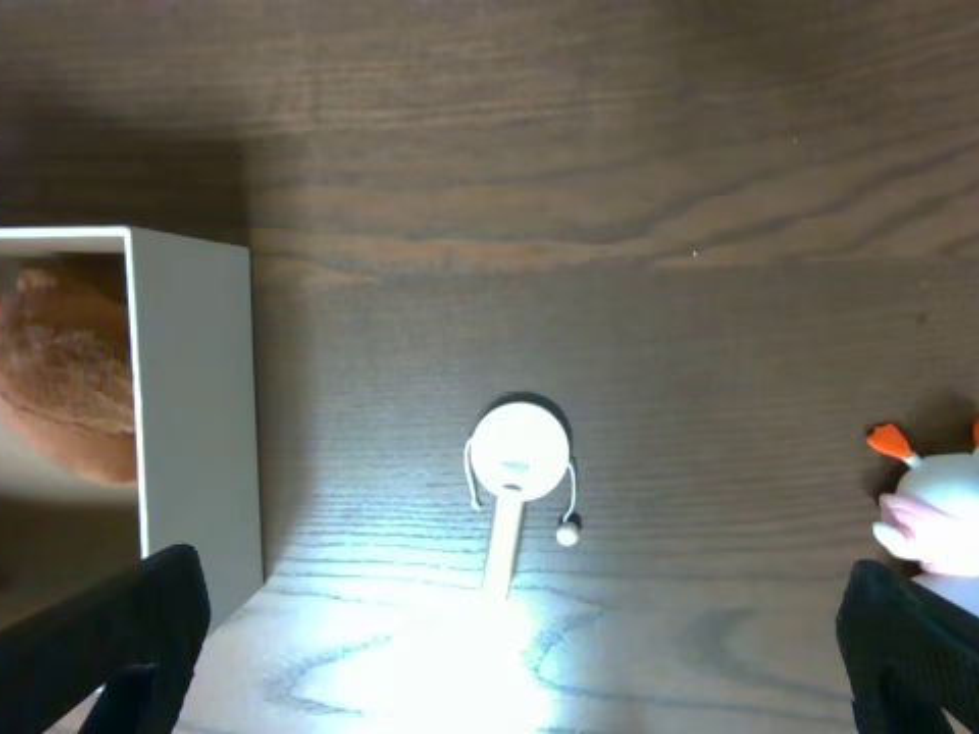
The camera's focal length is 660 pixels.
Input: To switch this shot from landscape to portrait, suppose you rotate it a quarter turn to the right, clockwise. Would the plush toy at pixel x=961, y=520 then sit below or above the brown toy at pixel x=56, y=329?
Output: below
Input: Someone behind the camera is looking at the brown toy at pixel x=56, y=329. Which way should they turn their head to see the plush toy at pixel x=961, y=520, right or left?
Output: right
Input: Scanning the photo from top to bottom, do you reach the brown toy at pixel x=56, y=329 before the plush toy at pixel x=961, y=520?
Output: yes
